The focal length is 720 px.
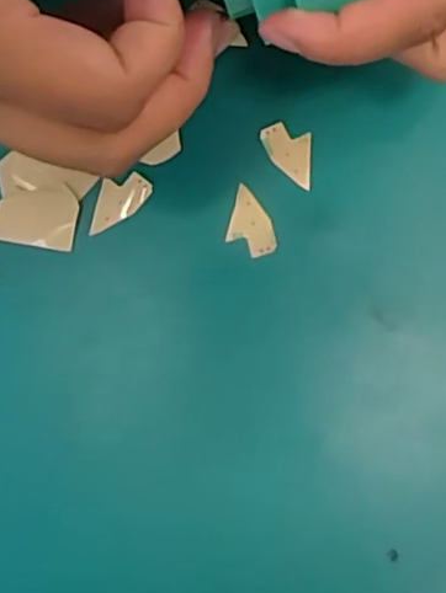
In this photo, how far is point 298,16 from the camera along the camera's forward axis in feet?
0.605

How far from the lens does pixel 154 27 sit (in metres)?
0.176

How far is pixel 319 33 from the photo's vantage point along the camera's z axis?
0.183m

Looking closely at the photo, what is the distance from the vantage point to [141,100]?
17.6cm

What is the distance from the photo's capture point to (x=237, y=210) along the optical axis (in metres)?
0.264
